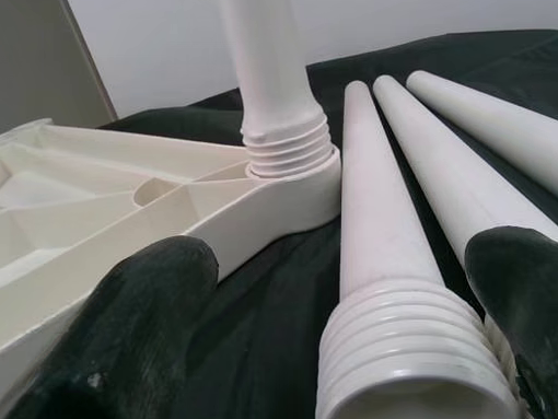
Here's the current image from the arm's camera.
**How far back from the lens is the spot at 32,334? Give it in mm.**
Approx. 172 mm

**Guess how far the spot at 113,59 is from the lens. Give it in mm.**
Approx. 627 mm

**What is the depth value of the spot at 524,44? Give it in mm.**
Approx. 506 mm

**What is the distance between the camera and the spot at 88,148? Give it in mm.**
Approx. 461 mm

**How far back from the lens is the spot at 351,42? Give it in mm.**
Approx. 568 mm

